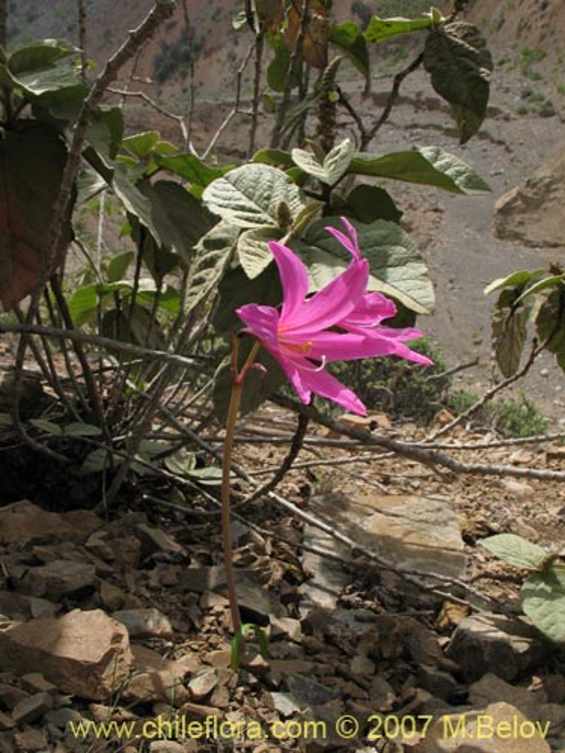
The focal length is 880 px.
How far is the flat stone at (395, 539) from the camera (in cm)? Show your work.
Opposite edges: (306, 530), (465, 555)
Actual size ≈ 30.7 cm
Apparent size = √((465 − 306)² + (555 − 530)²) = 161 px
Depth = focal length × actual size / apparent size = 880 × 30.7 / 161 = 167.8 cm
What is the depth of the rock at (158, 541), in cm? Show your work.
Opposite edges: (137, 533), (184, 552)
Actual size ≈ 7.9 cm
Apparent size = √((184 − 137)² + (552 − 533)²) = 51 px
Depth = focal length × actual size / apparent size = 880 × 7.9 / 51 = 136.3 cm
